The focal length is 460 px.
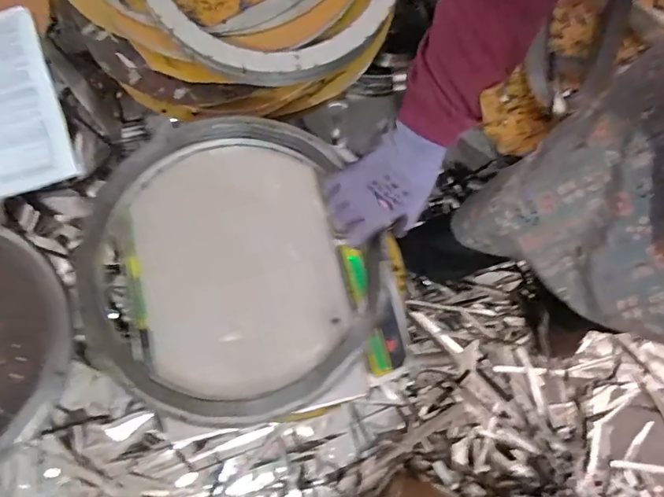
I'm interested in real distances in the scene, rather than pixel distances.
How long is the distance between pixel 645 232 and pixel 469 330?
58.7cm

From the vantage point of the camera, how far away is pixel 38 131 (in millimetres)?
701

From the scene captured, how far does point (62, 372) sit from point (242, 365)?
0.954 feet

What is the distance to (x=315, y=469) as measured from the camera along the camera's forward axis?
0.99 meters

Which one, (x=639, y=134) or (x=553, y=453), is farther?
(x=553, y=453)

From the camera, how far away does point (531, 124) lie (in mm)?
689

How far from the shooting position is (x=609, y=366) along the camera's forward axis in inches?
41.45

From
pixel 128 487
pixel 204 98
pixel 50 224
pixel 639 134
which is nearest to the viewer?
pixel 639 134

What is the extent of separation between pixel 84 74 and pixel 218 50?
2.785 feet

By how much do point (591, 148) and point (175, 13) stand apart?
53.2cm

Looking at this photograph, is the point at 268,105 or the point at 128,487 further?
the point at 128,487

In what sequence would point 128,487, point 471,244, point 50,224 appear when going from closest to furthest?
point 471,244 → point 128,487 → point 50,224

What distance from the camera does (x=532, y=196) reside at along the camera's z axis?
59.0 cm

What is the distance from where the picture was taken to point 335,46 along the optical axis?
59.9 centimetres

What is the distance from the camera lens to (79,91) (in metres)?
1.15

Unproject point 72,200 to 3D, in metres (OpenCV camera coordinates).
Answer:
(-0.625, -0.117, 1.096)

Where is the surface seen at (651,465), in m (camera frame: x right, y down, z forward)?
(0.709, 0.484, 1.012)

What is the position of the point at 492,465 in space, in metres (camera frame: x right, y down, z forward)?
(0.359, 0.487, 1.018)

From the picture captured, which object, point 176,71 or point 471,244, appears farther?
point 471,244

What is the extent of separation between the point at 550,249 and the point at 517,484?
0.65 metres

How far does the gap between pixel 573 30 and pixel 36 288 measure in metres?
0.88

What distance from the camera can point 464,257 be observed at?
0.92 metres

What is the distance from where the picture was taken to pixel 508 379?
104.1cm
